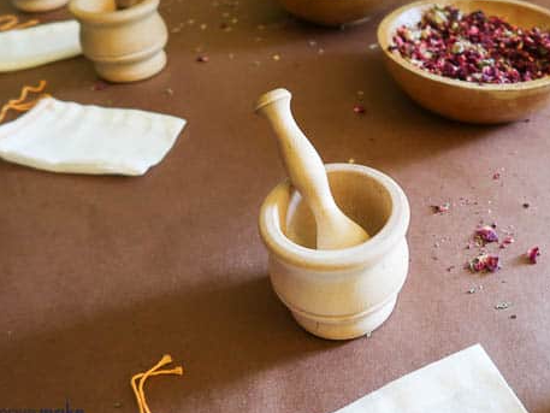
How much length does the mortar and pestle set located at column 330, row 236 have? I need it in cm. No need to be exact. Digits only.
13
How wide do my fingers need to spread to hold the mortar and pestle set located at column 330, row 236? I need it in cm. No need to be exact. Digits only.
7
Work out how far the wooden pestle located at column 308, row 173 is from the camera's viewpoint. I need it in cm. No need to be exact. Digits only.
39
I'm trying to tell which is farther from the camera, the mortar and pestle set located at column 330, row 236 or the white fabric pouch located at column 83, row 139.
white fabric pouch
